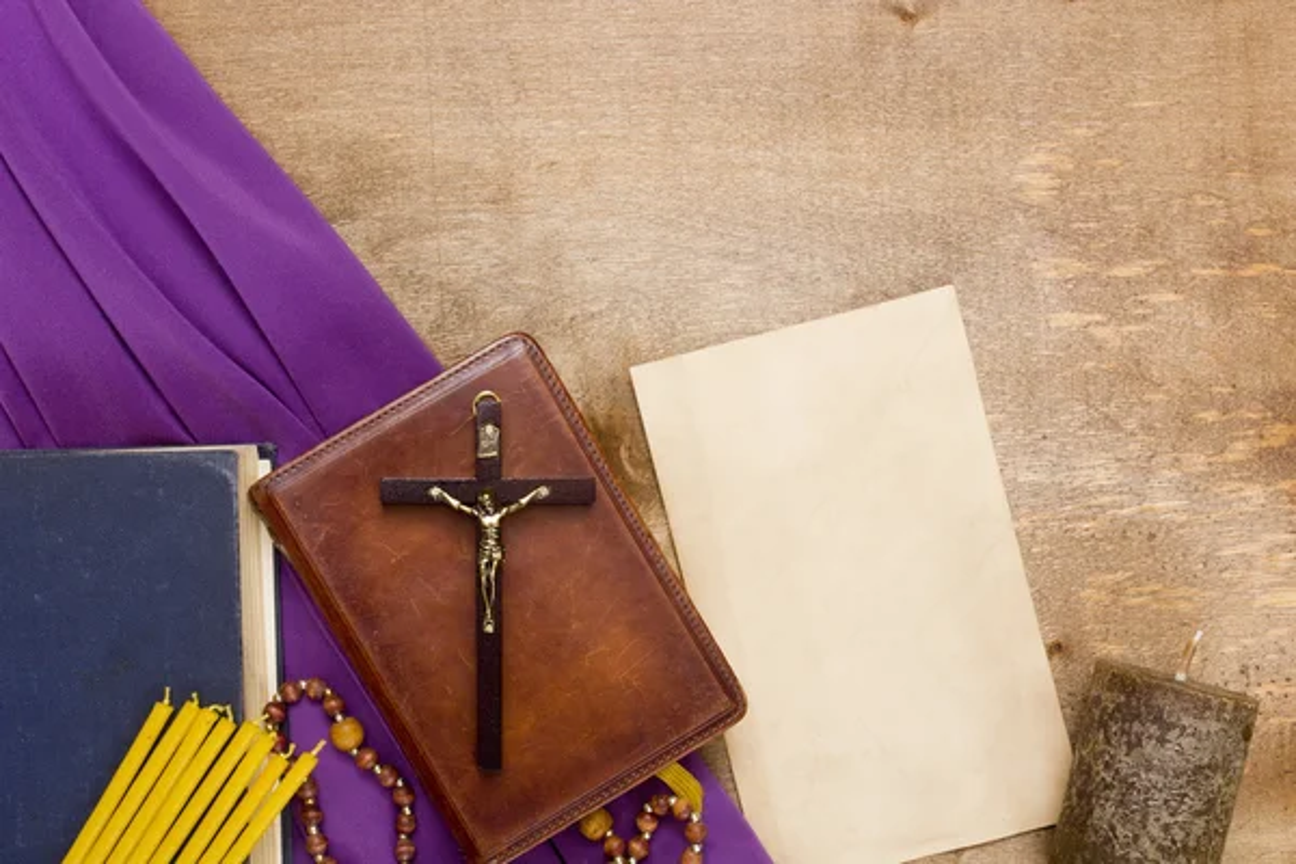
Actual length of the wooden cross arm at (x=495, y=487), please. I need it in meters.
0.092 m.
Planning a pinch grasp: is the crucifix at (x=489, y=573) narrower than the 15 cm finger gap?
yes
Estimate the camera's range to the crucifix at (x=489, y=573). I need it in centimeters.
Around 74.6 cm.
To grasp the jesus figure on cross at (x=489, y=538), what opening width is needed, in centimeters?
Probably around 4.9 cm.
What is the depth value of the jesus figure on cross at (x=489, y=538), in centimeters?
Close to 74.3 cm.
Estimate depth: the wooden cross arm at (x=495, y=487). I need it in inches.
The depth is 29.3 in.
